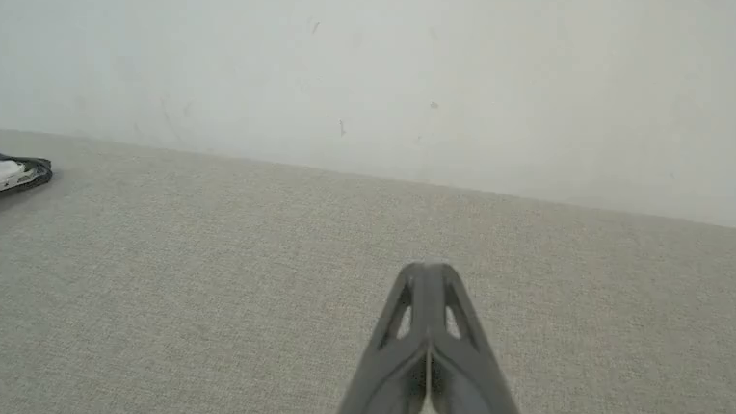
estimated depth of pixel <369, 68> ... 60.5 cm
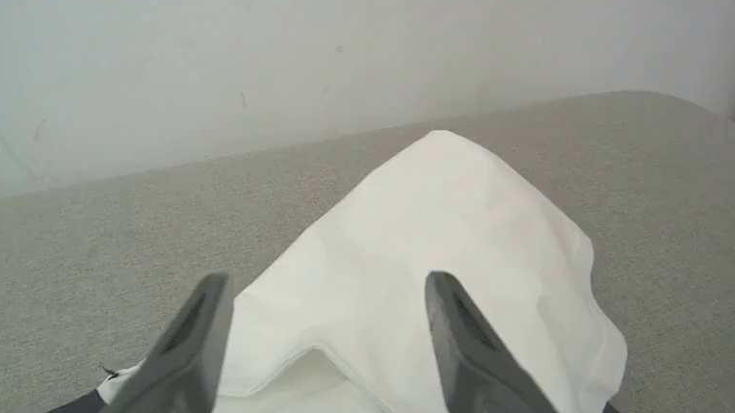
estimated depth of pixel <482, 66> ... 68.4 cm
